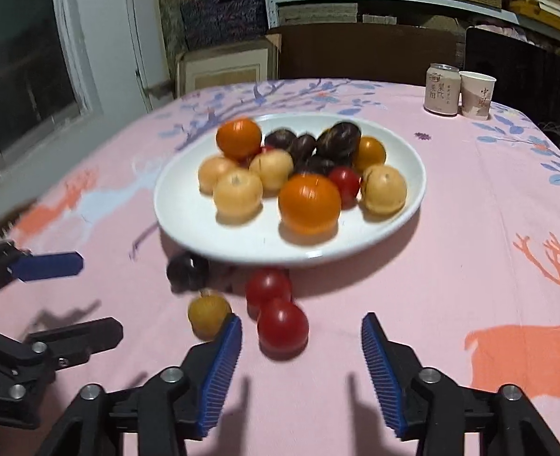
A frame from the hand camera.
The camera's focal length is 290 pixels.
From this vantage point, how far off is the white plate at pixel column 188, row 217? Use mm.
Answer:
Estimated at 258 mm.
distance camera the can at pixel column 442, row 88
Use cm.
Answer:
Maybe 40.0 cm.
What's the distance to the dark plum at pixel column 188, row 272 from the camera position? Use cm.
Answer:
About 19.7 cm from the camera.
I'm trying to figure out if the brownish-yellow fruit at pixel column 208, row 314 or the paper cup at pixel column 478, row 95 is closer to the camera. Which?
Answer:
I'd say the brownish-yellow fruit.
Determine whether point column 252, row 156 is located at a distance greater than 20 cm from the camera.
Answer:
yes
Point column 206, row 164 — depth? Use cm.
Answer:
It's 28.1 cm away.
